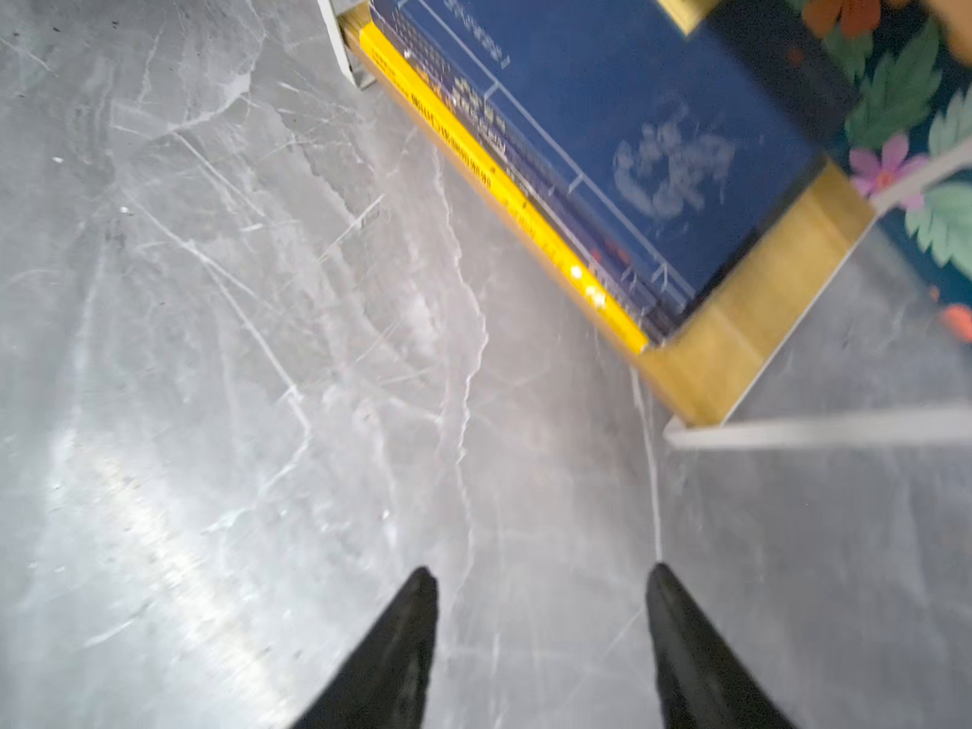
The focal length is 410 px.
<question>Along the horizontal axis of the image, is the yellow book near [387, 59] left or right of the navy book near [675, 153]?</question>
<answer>left</answer>
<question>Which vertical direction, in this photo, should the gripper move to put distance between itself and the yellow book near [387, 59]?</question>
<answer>down</answer>
